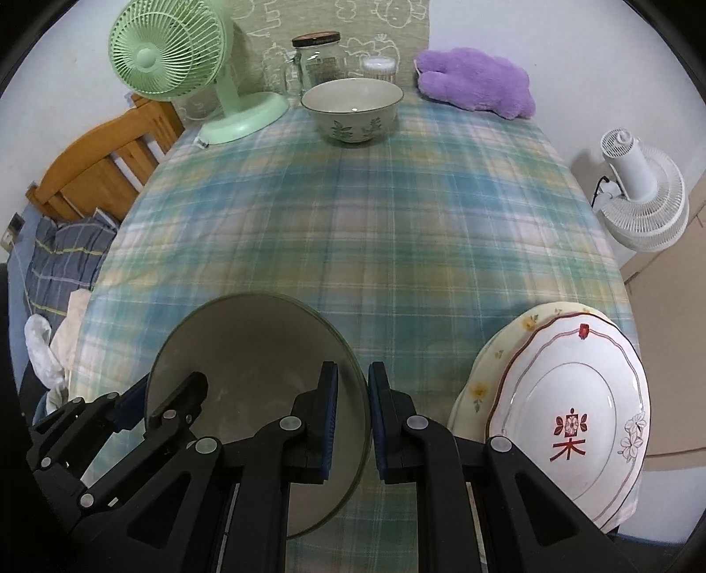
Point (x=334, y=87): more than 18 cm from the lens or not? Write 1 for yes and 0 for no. 1
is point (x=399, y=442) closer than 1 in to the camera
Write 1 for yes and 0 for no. 0
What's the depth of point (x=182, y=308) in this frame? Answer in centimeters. About 23.0 cm.
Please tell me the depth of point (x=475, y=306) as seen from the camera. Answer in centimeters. About 20.9 cm.
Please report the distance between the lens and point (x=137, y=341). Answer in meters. About 0.219 m.
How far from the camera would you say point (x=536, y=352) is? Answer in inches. About 5.6 in.
